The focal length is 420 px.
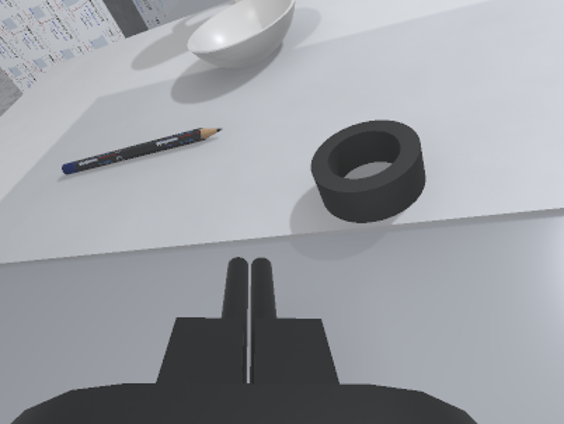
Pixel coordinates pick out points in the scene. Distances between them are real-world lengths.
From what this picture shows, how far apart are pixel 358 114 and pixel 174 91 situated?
0.189 m

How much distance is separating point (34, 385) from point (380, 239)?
0.567 ft

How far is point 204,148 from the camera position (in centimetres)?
28.3

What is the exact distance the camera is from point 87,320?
209 millimetres

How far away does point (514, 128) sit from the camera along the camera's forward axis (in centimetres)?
19.7

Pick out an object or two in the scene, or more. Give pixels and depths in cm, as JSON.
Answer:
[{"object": "pencil", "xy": [141, 149], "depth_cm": 29.9}, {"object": "bowl", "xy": [242, 27], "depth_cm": 38.2}]

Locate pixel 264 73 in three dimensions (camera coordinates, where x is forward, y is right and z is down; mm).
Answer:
(328, -14, -106)

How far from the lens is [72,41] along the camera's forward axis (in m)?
1.328

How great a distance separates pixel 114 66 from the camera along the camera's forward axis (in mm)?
485

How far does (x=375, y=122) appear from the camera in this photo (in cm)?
20.3

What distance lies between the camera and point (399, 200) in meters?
0.180

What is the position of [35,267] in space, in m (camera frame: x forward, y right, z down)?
(0.259, -0.156, 0.035)

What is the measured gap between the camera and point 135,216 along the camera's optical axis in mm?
254
